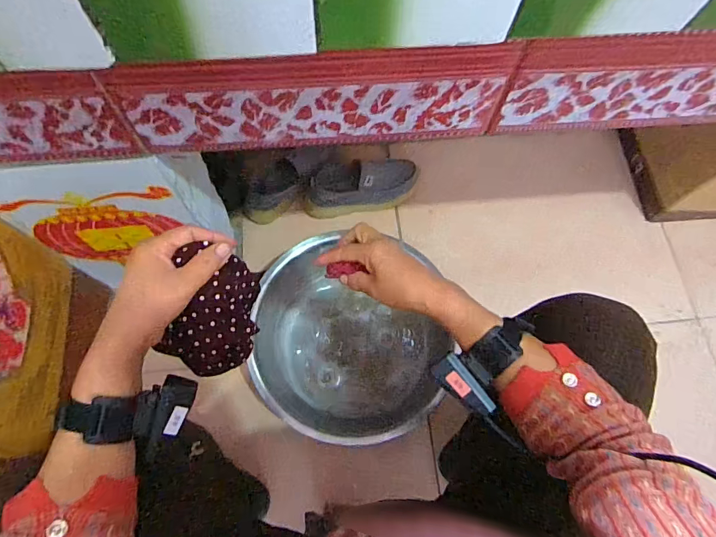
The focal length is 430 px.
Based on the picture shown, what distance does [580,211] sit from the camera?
940mm

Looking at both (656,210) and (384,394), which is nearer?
(384,394)

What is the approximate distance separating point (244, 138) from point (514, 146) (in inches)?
28.26

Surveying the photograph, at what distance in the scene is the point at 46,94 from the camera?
1.289 feet

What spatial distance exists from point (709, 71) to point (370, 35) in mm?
381

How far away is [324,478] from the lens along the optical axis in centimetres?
81.0

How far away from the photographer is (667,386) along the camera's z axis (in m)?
0.901

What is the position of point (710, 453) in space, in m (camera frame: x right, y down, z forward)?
(0.687, 0.362, 0.830)

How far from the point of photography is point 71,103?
1.334 feet

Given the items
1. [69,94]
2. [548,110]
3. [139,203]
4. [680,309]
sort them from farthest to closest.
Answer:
[680,309]
[139,203]
[548,110]
[69,94]

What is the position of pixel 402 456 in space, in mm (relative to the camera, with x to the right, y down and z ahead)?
(86, 363, 822)

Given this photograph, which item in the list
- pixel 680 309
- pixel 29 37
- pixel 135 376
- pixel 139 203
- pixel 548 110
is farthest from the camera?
pixel 680 309

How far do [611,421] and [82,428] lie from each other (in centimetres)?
42.0

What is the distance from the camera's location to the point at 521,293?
0.900 m

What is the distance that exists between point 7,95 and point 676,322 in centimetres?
115.2

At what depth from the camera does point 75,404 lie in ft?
1.052

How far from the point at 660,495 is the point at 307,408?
595 millimetres

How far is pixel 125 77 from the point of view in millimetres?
379

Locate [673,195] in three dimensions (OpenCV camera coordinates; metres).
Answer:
(0.668, -0.154, 0.903)

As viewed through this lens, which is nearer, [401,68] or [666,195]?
[401,68]

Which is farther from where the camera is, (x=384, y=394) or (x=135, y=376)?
(x=384, y=394)

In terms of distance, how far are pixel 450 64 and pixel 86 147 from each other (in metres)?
0.389

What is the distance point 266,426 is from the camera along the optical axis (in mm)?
822
